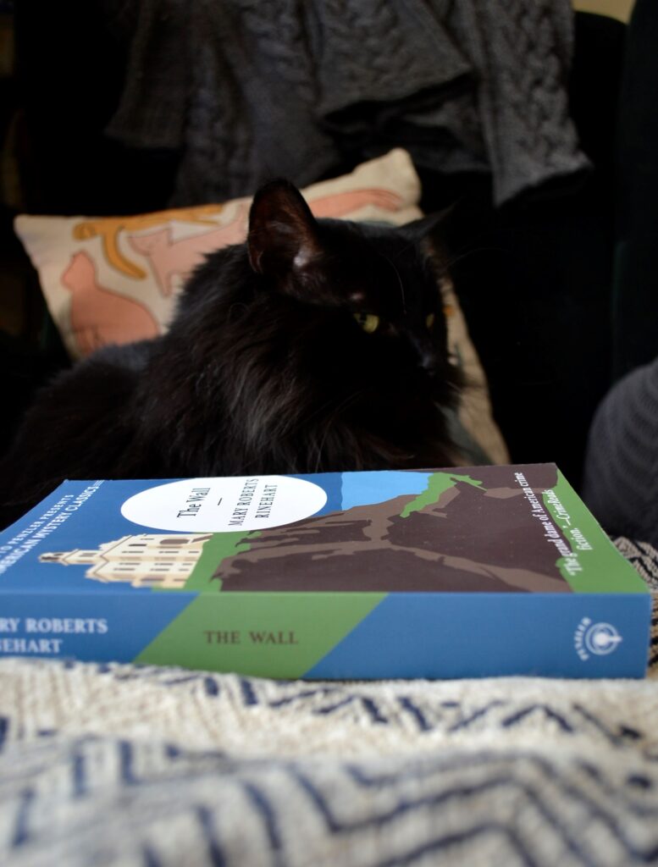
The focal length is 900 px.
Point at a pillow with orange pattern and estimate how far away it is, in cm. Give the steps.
Pixel: (174, 242)
Endpoints: (31, 259), (450, 287)
Size in pixels = √((450 - 31)² + (287 - 259)²) = 420 px
Actual size ≈ 40.0 cm
Distance = focal length × actual size / size in pixels = 900 × 40.0 / 420 = 85.7 cm
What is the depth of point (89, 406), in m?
0.619
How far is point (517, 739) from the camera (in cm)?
34.7
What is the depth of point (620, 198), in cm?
95.5
